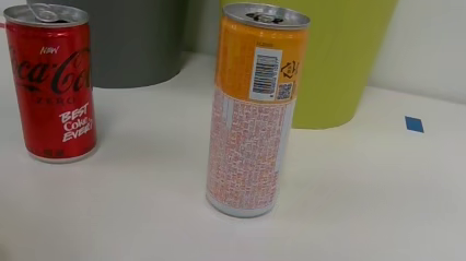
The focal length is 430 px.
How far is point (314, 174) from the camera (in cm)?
36.4
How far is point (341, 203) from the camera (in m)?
0.333
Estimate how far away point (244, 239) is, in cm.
28.2
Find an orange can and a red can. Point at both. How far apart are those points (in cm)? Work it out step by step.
Orange can: pixel (259, 60), depth ≈ 23.5 cm
Red can: pixel (49, 56), depth ≈ 27.8 cm
Difference in the image plane ≈ 13.8 cm
Depth difference = 27.8 - 23.5 = 4.3 cm
Distance = sqrt(difference in the image plane^2 + depth difference^2) = sqrt(13.8^2 + 4.3^2) = 14.5 cm
